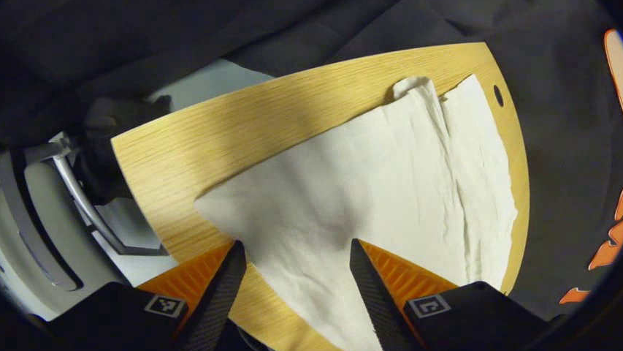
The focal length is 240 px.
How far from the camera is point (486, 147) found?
312 mm

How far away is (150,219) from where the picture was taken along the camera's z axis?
130mm

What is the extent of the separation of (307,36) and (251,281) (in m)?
0.727

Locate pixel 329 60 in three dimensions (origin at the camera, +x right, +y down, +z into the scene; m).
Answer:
(0.064, -0.416, 0.665)

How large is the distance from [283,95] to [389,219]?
0.157 m

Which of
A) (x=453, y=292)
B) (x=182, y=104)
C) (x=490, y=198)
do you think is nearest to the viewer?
(x=453, y=292)

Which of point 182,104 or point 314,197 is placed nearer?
point 314,197

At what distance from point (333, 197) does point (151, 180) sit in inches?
5.33

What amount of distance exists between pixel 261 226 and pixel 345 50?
640 mm

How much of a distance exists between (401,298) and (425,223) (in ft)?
0.564

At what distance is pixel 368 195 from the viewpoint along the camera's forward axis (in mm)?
199

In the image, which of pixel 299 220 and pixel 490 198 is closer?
pixel 299 220

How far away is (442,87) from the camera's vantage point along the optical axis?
0.261 meters

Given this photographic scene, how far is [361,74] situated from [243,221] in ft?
0.591

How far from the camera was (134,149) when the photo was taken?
12.4cm

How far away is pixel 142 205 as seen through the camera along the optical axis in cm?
12.7

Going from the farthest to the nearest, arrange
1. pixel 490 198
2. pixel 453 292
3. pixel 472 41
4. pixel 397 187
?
pixel 472 41, pixel 490 198, pixel 397 187, pixel 453 292

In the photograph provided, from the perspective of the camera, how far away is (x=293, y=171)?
170mm

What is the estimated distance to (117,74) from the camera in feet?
1.356

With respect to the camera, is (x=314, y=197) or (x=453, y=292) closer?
(x=453, y=292)

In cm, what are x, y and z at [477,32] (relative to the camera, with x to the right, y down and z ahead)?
(44.5, -39.4, 37.7)

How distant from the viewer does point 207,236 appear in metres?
0.146

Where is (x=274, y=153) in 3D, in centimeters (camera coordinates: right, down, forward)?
(-2.6, -1.8, 16.6)
